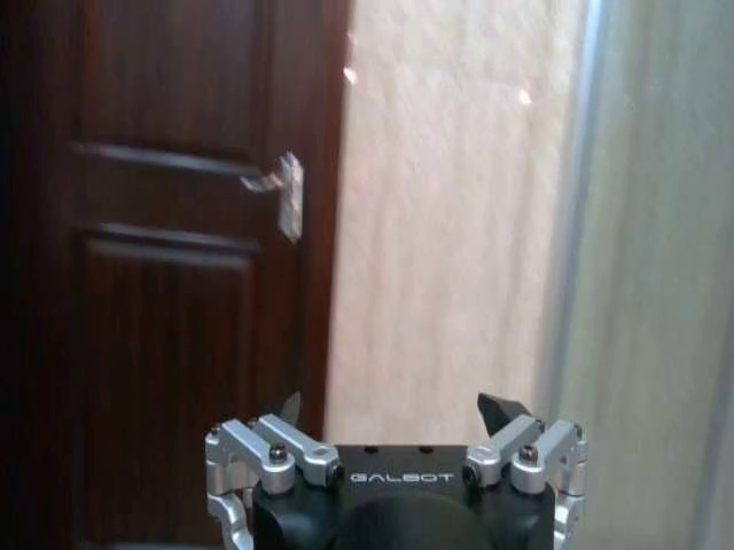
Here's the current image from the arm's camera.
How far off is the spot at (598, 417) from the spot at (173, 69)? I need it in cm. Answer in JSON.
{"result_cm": 114.8}
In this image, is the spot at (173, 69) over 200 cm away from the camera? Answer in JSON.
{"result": false}
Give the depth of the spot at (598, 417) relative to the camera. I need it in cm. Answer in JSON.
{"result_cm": 85.8}
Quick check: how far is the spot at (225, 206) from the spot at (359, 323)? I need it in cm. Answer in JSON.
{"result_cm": 38.7}
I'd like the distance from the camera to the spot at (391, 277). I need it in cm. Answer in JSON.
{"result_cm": 82.9}
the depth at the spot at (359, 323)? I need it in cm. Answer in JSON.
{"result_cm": 83.6}
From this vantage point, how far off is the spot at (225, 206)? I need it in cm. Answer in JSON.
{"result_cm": 89.2}
